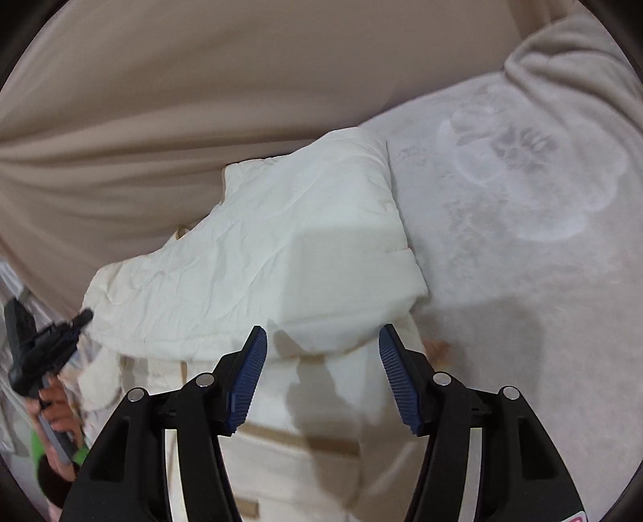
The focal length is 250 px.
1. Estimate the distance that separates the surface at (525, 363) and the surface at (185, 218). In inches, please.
17.2
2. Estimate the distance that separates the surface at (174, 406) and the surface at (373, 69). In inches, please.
12.4
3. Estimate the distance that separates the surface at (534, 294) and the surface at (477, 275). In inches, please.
1.9
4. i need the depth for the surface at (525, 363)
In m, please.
0.112
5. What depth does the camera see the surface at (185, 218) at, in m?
0.340
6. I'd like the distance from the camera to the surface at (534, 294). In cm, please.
12.7
